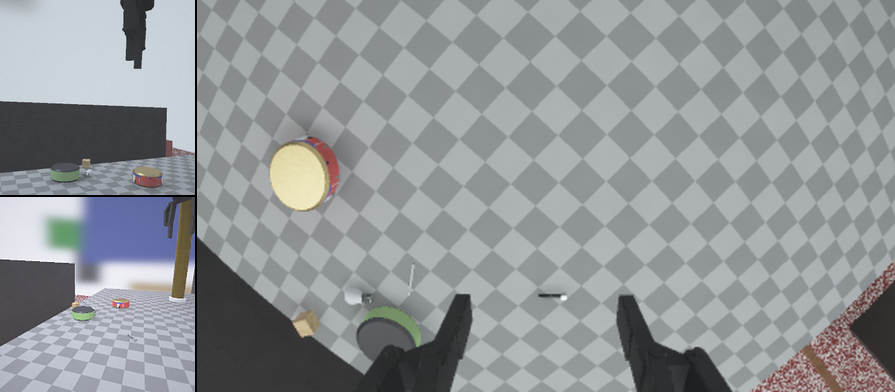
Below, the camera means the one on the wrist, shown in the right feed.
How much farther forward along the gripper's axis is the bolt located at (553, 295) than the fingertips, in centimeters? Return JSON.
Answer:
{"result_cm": 28.8}
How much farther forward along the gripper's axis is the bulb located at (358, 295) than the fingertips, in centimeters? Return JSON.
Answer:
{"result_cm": 27.2}
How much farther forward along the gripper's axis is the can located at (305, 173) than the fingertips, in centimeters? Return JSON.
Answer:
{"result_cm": 25.2}
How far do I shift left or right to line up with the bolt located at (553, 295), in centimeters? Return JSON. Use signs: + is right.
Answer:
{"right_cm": 1.3}
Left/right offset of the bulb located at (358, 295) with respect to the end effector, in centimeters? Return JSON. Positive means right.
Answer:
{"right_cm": -23.8}
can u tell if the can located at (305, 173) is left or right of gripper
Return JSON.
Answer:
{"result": "left"}
